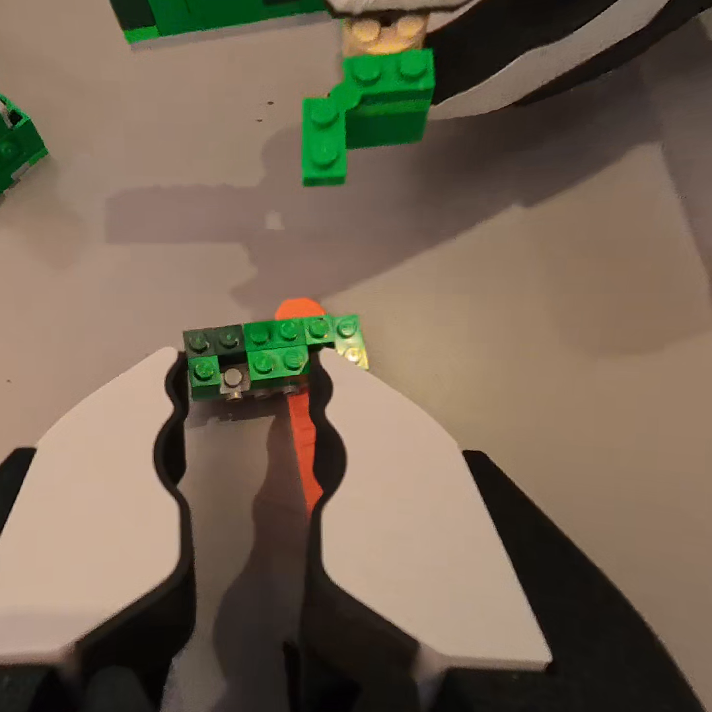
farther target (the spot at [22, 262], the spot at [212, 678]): The spot at [22, 262]
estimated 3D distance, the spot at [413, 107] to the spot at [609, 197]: 116 mm
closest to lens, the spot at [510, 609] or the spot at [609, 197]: The spot at [510, 609]
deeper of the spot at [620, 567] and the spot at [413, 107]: The spot at [620, 567]
